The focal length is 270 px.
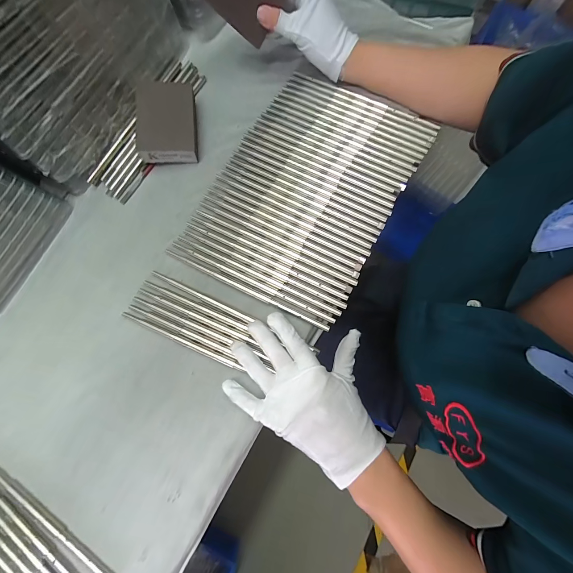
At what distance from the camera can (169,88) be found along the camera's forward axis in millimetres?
339

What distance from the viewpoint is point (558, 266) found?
16.0 centimetres

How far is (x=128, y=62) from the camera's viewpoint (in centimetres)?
32.9

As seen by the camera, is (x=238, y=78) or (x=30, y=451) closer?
(x=30, y=451)

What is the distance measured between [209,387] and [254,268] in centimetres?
14.0

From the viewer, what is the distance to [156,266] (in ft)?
1.053

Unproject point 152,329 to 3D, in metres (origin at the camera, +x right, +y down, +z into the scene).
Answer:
(-0.151, 0.048, 0.303)

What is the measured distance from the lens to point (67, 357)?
302 mm

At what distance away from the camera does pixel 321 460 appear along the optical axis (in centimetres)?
24.7

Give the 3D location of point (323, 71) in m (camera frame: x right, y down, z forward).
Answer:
(0.049, -0.282, 0.353)

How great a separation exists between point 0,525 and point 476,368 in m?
0.456

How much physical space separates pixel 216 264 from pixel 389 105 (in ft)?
1.007

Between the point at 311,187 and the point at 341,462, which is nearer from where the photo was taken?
the point at 341,462

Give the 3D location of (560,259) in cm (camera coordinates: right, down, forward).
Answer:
(16.1, -1.6, 15.8)

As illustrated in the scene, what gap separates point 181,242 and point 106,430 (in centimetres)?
21.7

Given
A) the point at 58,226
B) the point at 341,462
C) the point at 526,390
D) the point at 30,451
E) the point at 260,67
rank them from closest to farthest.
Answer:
the point at 526,390 → the point at 341,462 → the point at 30,451 → the point at 58,226 → the point at 260,67

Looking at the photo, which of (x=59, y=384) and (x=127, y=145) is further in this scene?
(x=127, y=145)

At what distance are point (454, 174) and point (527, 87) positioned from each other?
513mm

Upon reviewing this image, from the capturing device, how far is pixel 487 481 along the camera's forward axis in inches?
7.62

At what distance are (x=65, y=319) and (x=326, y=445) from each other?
319 mm

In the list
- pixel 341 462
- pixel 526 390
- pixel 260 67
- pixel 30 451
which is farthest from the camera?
pixel 260 67

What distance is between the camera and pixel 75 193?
13.59 inches

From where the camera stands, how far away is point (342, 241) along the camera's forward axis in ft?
1.046
